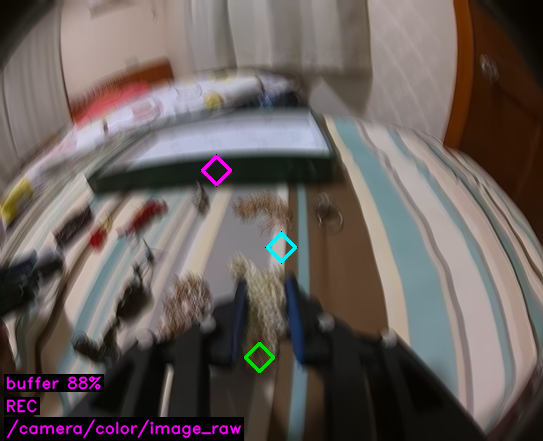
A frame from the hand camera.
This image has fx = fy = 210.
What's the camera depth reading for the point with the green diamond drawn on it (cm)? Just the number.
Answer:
9
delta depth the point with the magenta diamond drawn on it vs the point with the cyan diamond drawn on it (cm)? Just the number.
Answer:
5
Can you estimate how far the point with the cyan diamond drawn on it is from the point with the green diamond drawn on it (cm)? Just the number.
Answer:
8
